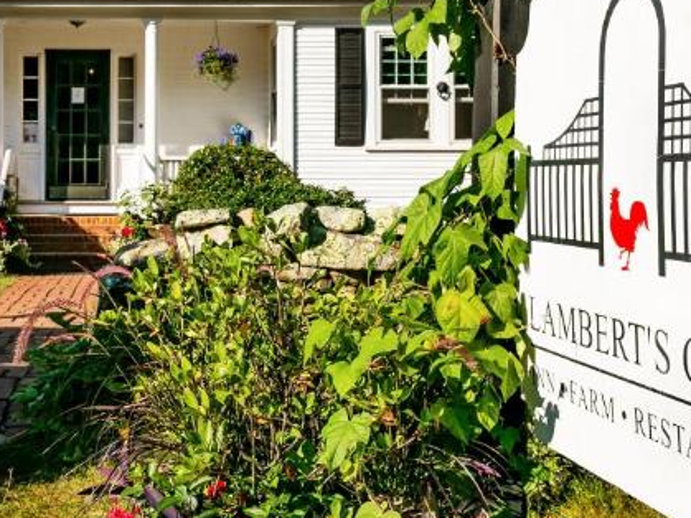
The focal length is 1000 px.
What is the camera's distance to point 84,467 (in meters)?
4.48

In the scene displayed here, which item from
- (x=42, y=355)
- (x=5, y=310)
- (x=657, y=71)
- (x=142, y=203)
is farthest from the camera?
(x=142, y=203)

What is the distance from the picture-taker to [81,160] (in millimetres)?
15441

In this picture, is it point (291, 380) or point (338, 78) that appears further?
point (338, 78)

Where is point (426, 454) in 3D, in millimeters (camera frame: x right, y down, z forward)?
(174, 447, 2438)

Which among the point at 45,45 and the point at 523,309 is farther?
the point at 45,45

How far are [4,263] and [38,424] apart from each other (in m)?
8.05

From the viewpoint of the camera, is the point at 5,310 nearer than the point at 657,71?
No

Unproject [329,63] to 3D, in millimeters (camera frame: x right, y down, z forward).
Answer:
(-248, -2853, 14635)

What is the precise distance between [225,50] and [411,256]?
12645 millimetres

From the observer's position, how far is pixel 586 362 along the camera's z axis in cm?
219

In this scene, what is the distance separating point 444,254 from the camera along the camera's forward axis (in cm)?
240

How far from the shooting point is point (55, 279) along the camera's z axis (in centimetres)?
1172

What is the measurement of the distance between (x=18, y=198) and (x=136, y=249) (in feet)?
30.6

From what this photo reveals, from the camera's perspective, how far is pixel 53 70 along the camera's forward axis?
15306 millimetres

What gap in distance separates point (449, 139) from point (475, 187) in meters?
12.9

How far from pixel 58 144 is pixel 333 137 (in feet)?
14.3

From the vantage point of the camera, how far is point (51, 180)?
15293 mm

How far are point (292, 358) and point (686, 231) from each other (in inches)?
46.3

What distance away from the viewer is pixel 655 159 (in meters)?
1.91

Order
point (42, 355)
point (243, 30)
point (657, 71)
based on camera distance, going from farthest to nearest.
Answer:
point (243, 30), point (42, 355), point (657, 71)

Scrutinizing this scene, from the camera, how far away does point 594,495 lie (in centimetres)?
431

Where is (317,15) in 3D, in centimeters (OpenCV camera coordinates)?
(-41, -353, 1448)
